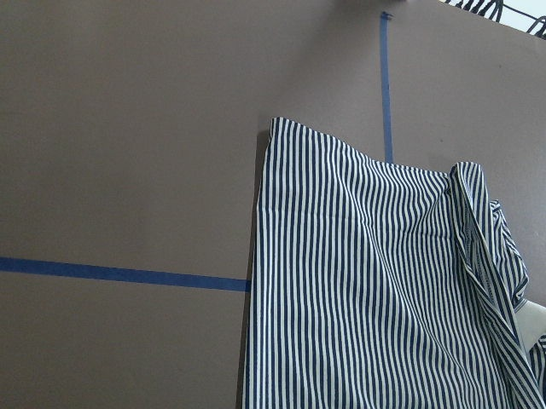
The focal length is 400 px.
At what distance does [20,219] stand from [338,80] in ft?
1.084

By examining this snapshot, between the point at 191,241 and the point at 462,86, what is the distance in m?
0.394

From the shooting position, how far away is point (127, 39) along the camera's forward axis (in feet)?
1.205

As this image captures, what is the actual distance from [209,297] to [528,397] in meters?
0.321

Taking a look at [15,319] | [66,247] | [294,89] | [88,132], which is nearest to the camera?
[15,319]

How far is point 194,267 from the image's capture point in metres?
0.329

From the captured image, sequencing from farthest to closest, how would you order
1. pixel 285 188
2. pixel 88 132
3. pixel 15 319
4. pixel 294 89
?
pixel 294 89 > pixel 285 188 > pixel 88 132 > pixel 15 319

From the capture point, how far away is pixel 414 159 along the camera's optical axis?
0.440m

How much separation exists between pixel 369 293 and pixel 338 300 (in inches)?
1.25

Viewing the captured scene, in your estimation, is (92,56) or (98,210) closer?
(98,210)

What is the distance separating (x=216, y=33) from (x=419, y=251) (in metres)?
0.303

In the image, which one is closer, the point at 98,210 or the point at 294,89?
the point at 98,210

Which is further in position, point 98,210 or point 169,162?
point 169,162

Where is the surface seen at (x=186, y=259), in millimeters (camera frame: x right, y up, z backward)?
(-72, -44, -328)

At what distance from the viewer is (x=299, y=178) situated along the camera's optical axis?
0.379 meters

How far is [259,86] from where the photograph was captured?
401mm

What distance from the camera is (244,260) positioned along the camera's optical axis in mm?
344

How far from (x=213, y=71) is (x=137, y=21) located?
83 millimetres

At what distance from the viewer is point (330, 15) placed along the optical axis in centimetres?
45.9

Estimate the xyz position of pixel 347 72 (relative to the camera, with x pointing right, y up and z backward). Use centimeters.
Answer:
(8.3, 15.0, -44.3)

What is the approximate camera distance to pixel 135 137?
34.3cm

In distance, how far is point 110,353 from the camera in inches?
11.47

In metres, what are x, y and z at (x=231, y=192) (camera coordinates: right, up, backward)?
(-0.038, 0.013, -0.358)
